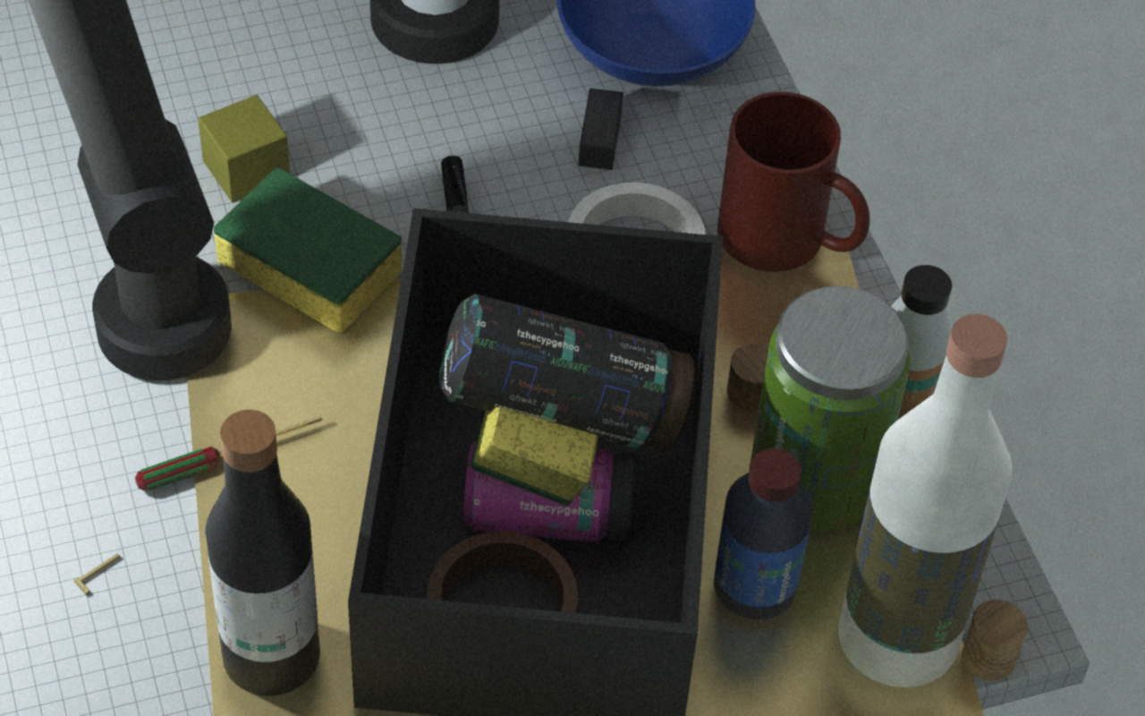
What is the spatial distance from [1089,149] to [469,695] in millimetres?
1657

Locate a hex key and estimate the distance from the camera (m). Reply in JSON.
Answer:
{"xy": [94, 572], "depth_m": 1.574}

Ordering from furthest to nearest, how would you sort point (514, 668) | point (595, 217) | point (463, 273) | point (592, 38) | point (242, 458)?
point (592, 38), point (595, 217), point (463, 273), point (514, 668), point (242, 458)

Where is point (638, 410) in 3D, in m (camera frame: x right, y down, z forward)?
(0.040, 0.032, 1.537)

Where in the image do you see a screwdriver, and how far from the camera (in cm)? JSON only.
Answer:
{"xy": [193, 463], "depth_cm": 161.4}

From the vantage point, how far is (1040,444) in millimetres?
2678

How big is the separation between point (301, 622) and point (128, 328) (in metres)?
0.279

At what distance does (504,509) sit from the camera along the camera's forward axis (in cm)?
156.1

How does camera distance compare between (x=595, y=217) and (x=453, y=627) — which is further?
(x=595, y=217)

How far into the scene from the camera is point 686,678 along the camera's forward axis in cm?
146.3

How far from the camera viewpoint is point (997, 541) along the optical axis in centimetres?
161.9

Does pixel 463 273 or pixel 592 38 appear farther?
pixel 592 38

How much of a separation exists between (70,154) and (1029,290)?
134.0 centimetres

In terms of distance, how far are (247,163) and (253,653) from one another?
408 millimetres

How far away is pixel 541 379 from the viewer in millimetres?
1522

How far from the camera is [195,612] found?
1.562 m

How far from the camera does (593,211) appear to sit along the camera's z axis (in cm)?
175.1

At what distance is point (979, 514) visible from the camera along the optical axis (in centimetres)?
140.5

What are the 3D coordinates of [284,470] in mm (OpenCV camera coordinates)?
(-187, 73, 1629)
